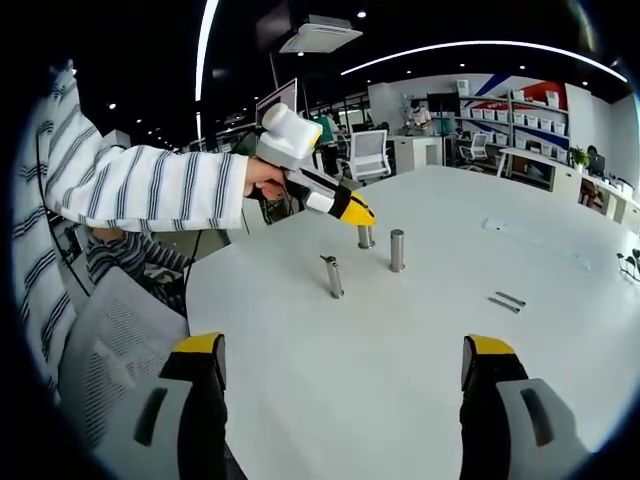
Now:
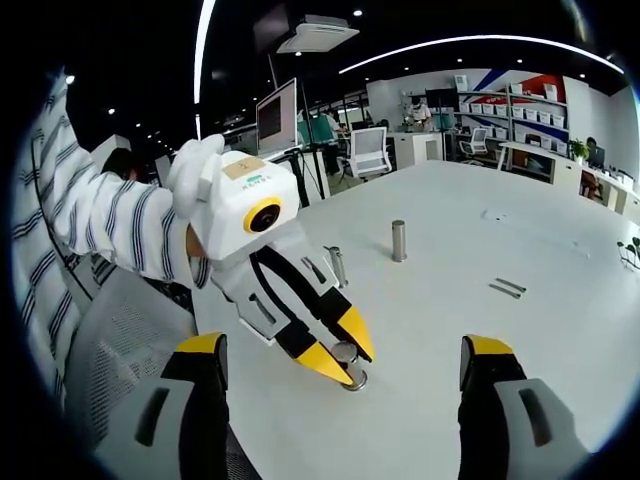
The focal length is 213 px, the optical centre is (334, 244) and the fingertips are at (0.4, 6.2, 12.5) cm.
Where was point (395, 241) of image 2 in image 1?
[393, 251]
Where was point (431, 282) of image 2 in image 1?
[429, 294]
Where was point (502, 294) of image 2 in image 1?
[501, 308]
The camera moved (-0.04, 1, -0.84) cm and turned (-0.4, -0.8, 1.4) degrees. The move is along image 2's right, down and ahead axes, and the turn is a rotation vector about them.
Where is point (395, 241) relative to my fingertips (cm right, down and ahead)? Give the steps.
Match in image 1: (393, 251)
Lens distortion: small
With the camera's turn undone = (393, 251) rotated by (0.4, 0.8, -1.4) degrees = (396, 248)
Parallax in y = 248 - 241 = 7 px, too small to triangulate
Estimated depth ~ 31.3 cm
Right of the camera ~ 9.3 cm
Down from the camera ~ -0.5 cm
From the fingertips = (right, down, depth) - fingertips = (9.3, -0.5, 31.3) - (0.4, 6.2, 12.5) = (8.9, -6.7, 18.8) cm
Between the fingers? no
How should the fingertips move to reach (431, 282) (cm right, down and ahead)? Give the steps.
Match in image 1: (429, 294)
Lens distortion: small
With the camera's turn undone = (429, 294) rotated by (0.4, 0.8, -1.4) degrees = (434, 290)
Parallax in y = 290 - 282 = 8 px, too small to triangulate
Estimated depth ~ 27.2 cm
Right of the camera ~ 13.6 cm
Down from the camera ~ 5.3 cm
From the fingertips = (right, down, depth) - fingertips = (13.6, 5.3, 27.2) - (0.4, 6.2, 12.5) = (13.2, -0.9, 14.7) cm
Between the fingers? no
